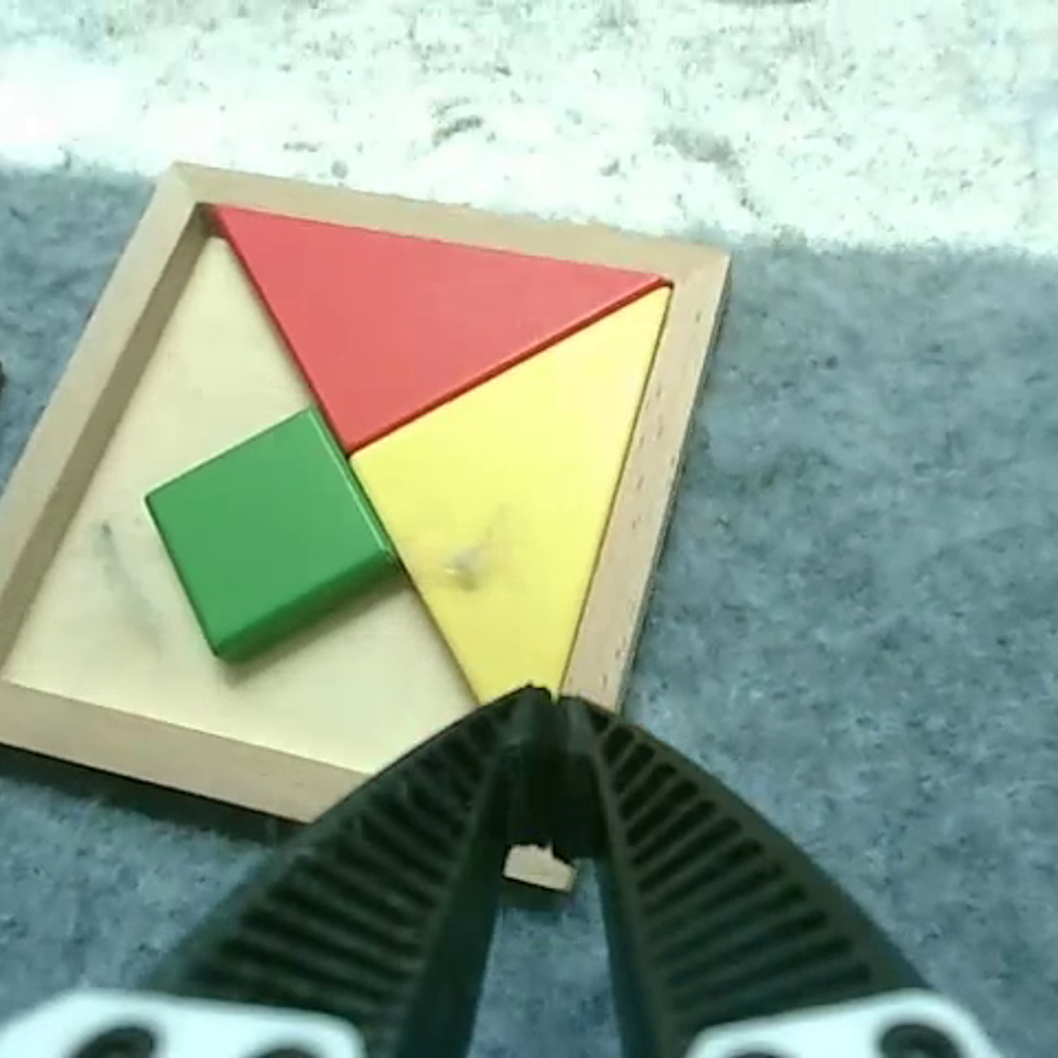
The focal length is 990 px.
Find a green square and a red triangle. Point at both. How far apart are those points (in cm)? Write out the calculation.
Green square: pixel (270, 530), depth ≈ 17.3 cm
Red triangle: pixel (393, 320), depth ≈ 18.9 cm
Offset across the image ≈ 4.4 cm
Depth offset = 18.9 − 17.3 = 1.6 cm
Total distance = √(offset across the image² + depth offset²) = √(4.4² + 1.6²) = 4.7 cm
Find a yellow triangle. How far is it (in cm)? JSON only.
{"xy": [490, 490], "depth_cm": 17.4}
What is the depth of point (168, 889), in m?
0.161
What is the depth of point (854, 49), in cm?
21.8
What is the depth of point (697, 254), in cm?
19.1
